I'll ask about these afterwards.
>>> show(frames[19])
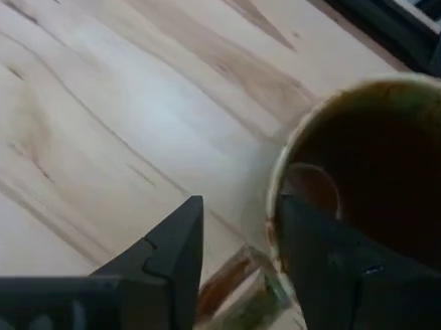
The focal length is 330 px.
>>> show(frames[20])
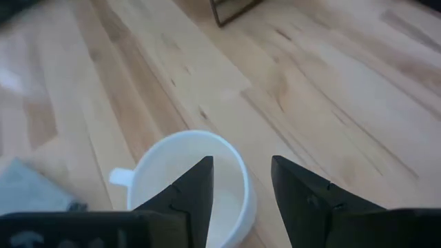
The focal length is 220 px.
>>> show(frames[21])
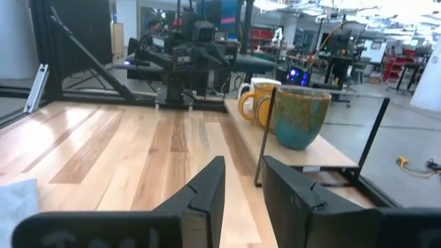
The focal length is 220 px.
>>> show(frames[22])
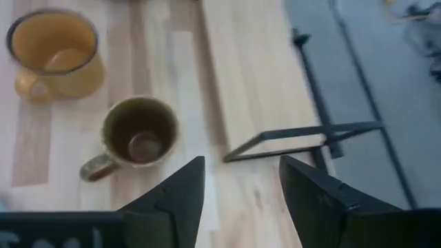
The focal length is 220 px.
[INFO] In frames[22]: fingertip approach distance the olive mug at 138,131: 27.2 centimetres
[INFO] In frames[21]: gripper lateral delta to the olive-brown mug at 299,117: right 13.4 centimetres
